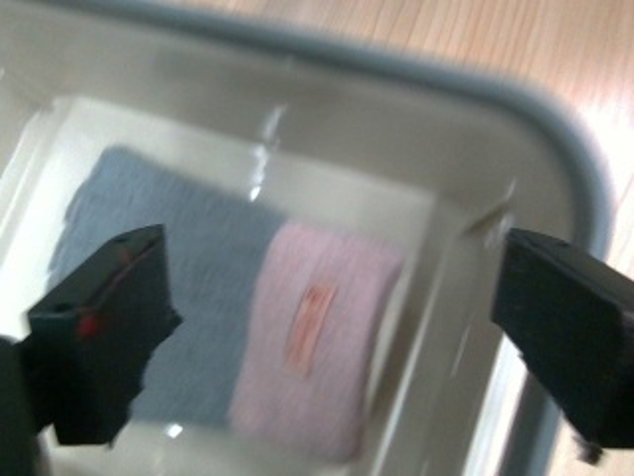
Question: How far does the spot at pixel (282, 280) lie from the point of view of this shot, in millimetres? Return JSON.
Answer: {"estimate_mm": 171}

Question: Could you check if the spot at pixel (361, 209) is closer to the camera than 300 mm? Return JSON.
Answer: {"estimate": true}

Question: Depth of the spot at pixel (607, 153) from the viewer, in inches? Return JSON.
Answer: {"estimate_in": 7.8}

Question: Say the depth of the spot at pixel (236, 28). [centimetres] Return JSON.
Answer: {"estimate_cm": 13.0}

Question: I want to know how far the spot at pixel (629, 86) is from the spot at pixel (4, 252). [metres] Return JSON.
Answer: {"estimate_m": 0.317}

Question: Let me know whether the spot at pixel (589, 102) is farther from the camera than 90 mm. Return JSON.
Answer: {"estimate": true}

